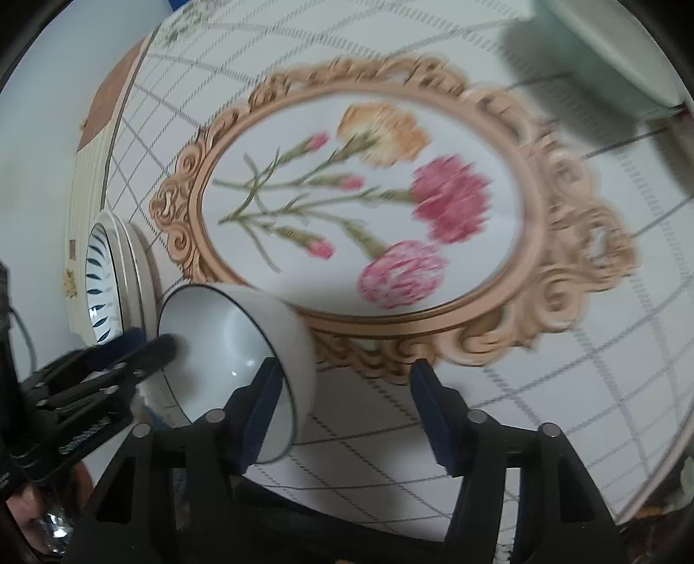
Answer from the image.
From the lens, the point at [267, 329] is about 11.9 centimetres away.
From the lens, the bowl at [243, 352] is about 17.0 centimetres away.
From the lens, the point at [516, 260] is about 11.8 centimetres away.
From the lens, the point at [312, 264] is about 15.6 centimetres away.
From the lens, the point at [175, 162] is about 18.6 centimetres away.
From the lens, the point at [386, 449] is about 16.2 centimetres away.
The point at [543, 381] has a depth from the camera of 12.0 centimetres.
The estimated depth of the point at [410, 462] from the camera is 15.8 centimetres.
